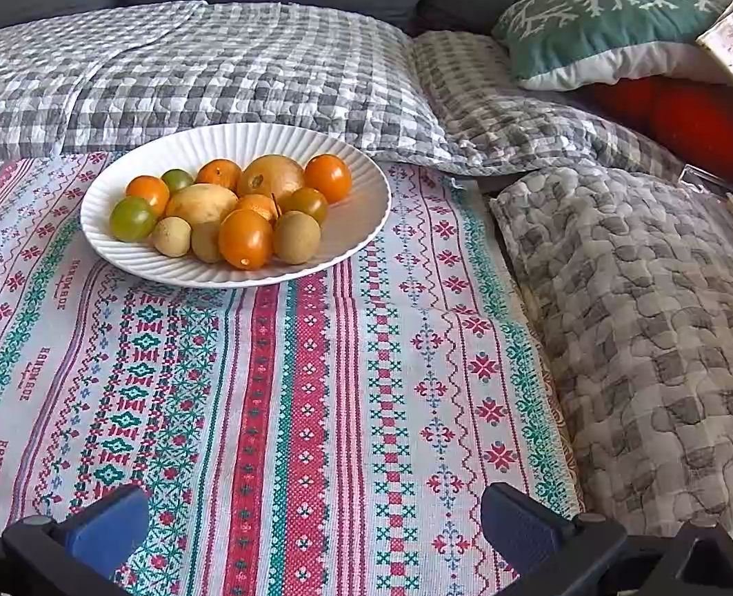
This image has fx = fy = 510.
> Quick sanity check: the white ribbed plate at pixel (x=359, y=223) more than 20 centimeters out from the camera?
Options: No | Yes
Yes
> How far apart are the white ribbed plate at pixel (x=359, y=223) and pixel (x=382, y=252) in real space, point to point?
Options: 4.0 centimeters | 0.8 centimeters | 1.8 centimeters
4.0 centimeters
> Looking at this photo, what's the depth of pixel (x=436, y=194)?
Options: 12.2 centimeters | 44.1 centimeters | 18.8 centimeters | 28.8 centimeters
44.1 centimeters
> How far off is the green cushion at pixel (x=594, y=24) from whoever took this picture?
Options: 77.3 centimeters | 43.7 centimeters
43.7 centimeters
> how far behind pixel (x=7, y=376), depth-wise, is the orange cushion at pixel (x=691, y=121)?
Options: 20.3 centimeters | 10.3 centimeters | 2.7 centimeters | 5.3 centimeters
20.3 centimeters
